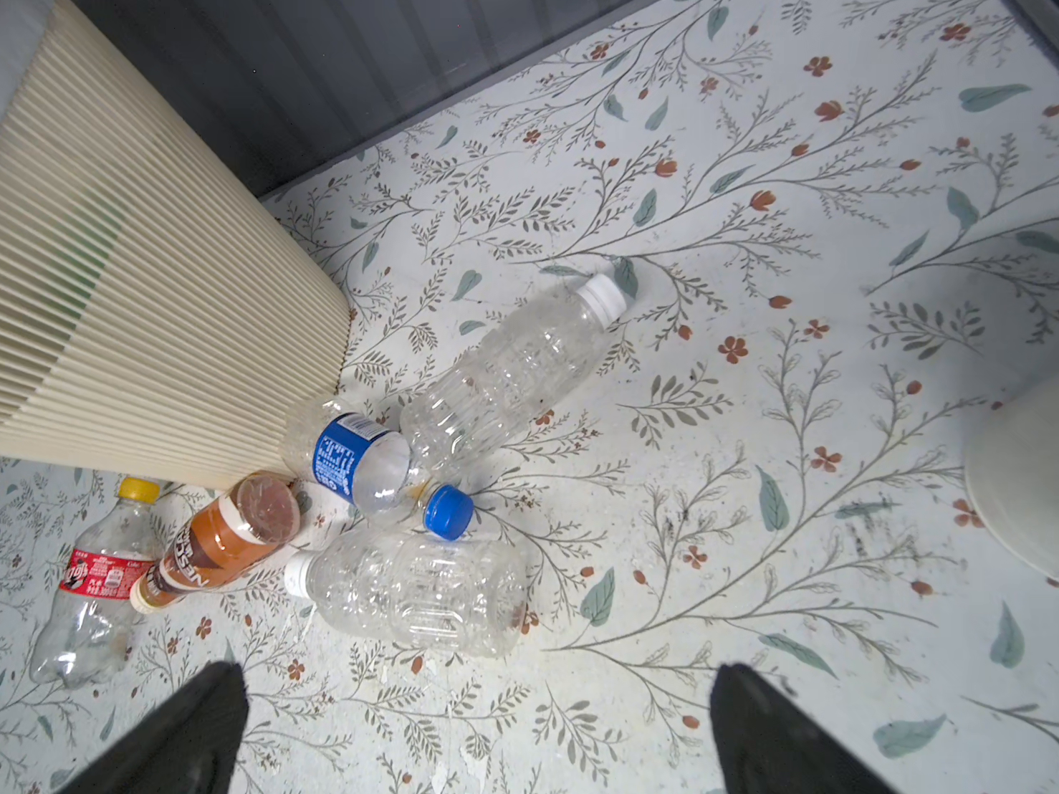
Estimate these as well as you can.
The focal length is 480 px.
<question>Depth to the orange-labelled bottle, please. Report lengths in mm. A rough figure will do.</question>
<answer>339</answer>
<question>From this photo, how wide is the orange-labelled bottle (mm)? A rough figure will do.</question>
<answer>51</answer>
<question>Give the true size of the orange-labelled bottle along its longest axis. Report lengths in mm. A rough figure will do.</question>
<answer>167</answer>
